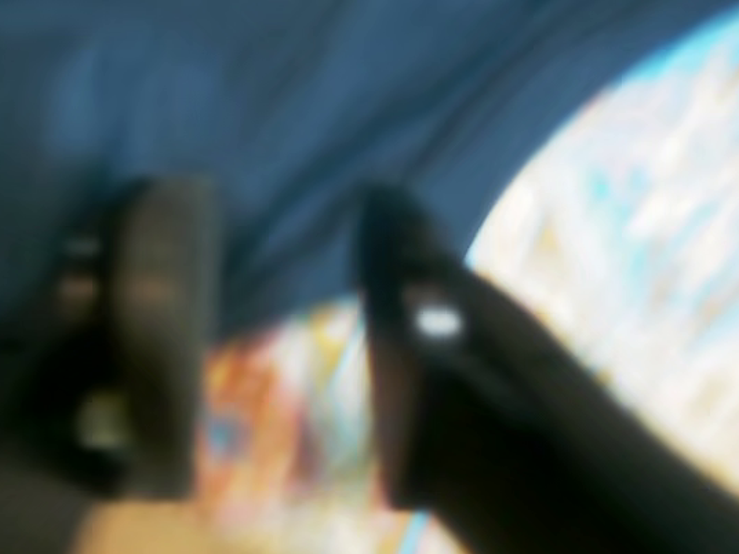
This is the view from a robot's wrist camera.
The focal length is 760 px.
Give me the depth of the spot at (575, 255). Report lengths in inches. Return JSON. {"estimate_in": 8.9}
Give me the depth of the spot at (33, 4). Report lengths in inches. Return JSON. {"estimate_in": 7.5}
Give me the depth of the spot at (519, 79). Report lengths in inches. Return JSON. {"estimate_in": 7.9}
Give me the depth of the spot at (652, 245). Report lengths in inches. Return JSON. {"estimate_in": 8.9}
